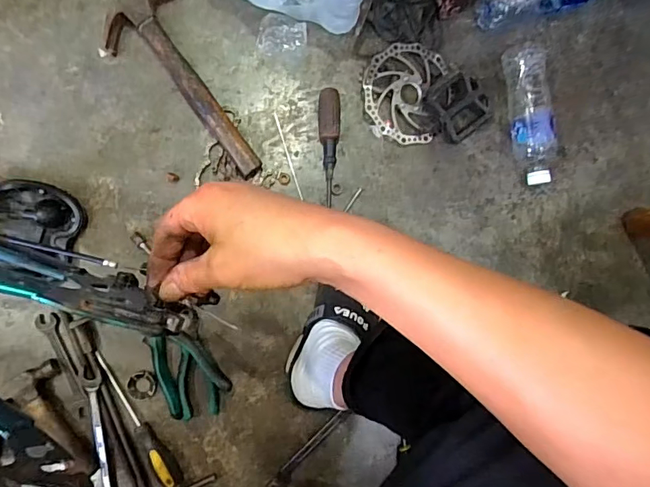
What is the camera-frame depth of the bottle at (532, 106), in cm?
72.6
